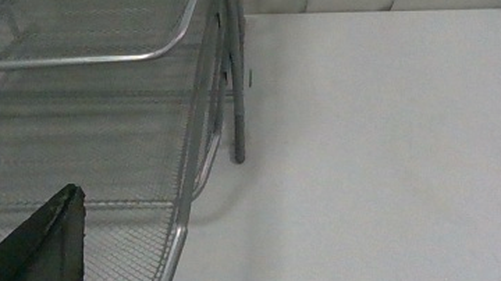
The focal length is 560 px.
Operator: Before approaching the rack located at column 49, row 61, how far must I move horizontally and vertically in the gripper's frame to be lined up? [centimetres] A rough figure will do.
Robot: 13 centimetres to the left, 10 centimetres down
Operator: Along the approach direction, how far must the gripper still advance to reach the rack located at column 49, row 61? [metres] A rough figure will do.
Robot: 0.21 metres
